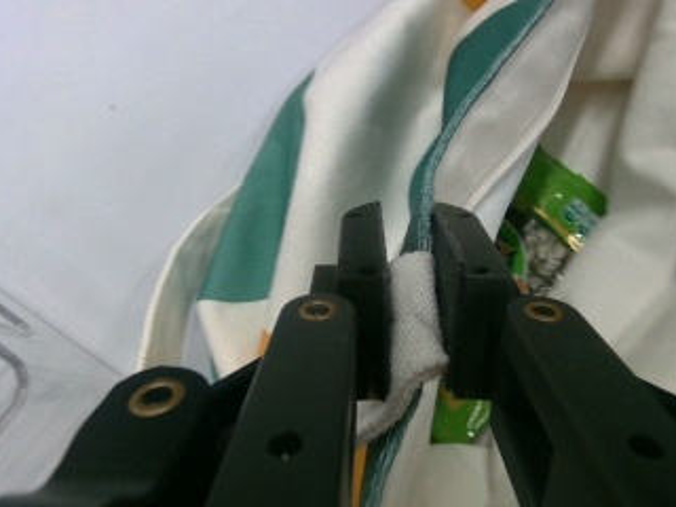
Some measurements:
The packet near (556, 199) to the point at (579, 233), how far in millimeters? 20 mm
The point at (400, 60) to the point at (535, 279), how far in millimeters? 119 mm
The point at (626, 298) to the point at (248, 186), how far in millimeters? 182 mm
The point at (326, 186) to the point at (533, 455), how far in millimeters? 132 mm
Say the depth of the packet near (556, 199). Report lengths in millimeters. 221 mm
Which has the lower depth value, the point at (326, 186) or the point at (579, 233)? the point at (326, 186)
